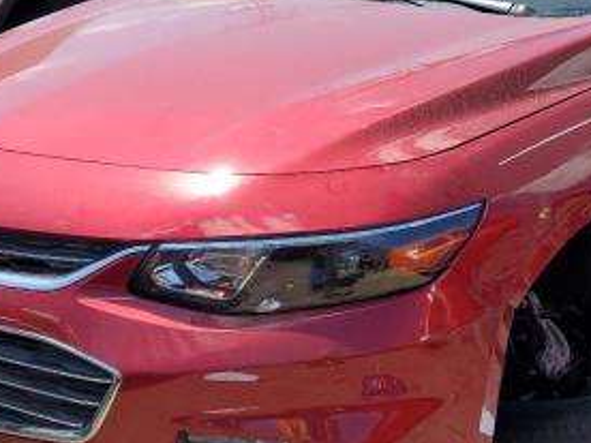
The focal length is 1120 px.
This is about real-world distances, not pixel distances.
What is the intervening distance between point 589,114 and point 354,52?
22.3 inches

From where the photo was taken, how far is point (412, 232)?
2.03m

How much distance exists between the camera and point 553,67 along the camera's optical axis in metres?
2.42

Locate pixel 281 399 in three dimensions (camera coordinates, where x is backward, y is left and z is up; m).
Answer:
(-2.00, 0.02, -0.31)

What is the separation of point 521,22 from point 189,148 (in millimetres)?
961

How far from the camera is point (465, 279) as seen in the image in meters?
2.06

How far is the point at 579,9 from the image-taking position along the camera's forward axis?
8.92ft

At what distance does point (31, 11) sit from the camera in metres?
5.73

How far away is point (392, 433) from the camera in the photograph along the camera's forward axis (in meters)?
2.05

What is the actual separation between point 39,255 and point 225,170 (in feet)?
1.23

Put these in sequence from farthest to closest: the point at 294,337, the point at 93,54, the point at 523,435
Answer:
the point at 93,54, the point at 523,435, the point at 294,337

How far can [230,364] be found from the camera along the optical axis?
6.53 feet

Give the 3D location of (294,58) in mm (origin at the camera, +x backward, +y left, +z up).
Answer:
(-2574, 2, 375)

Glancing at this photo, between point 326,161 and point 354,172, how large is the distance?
6 cm

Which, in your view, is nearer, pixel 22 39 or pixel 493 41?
pixel 493 41

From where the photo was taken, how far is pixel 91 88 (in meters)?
2.55

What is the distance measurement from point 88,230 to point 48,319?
0.57 feet

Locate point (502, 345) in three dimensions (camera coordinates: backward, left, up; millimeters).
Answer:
(-2139, -399, -240)

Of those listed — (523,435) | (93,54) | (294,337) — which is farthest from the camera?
(93,54)

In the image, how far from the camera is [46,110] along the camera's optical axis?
97.1 inches

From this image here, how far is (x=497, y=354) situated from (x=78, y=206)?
837 millimetres

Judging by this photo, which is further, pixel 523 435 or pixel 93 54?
pixel 93 54
